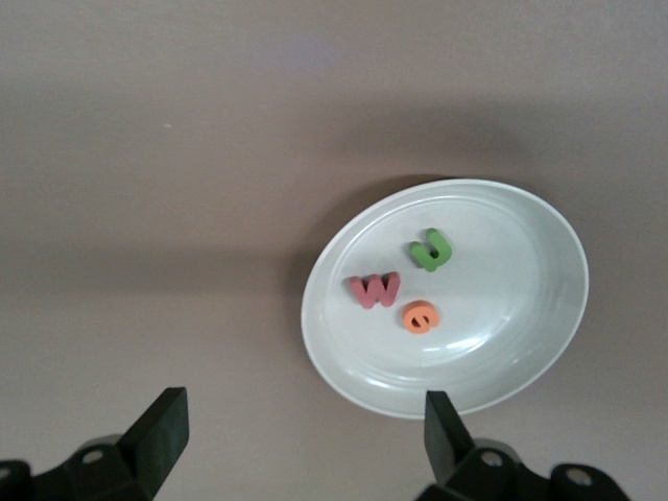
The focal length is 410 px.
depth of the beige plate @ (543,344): 30.4 centimetres.
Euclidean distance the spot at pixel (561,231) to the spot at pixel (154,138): 25.9 centimetres.
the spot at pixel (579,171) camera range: 26.3 centimetres.
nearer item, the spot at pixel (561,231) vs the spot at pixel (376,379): The spot at pixel (561,231).
